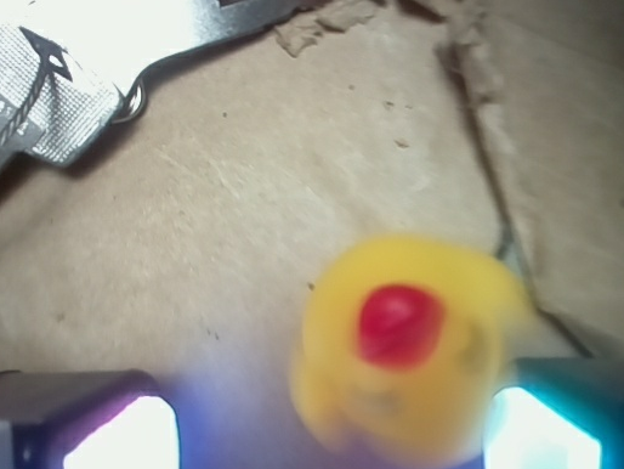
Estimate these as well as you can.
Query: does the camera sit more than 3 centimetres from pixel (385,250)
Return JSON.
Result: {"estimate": true}
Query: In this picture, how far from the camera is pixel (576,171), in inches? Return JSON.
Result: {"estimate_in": 2.9}
